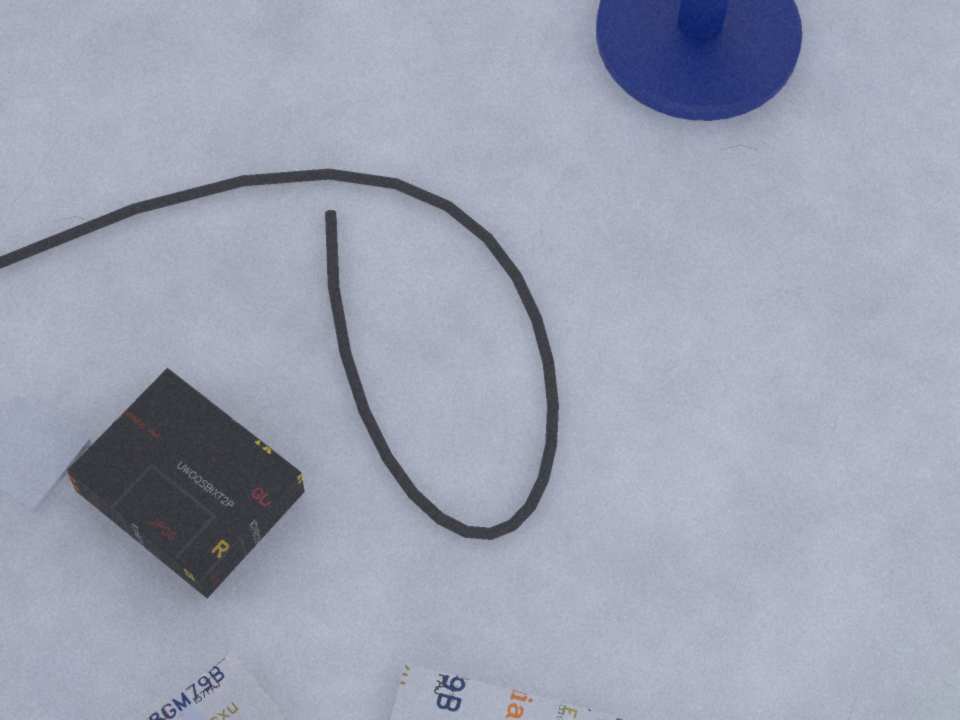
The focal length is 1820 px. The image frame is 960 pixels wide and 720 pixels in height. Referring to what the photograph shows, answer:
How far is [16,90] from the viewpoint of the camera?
106.5 cm

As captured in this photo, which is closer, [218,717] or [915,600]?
[218,717]

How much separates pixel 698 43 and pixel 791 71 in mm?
57

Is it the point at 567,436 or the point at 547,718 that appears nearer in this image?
the point at 547,718

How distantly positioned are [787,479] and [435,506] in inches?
7.40

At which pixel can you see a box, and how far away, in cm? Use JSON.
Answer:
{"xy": [186, 482], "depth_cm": 93.1}

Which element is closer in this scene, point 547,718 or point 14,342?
point 547,718

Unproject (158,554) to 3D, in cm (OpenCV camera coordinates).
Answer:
(-16.4, 9.9, 93.3)

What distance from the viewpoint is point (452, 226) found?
1.032 m

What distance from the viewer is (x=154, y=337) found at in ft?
3.275

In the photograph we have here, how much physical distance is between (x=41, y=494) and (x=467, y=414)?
22.8 centimetres

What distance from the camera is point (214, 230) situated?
1028 mm

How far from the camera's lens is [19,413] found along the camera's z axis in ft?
3.187

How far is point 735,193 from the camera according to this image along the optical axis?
1.045 m

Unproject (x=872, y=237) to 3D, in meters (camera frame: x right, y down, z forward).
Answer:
(0.222, -0.069, 1.034)

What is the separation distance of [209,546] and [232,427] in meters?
0.065

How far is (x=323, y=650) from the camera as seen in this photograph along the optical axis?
925 mm

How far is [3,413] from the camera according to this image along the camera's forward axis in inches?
38.23
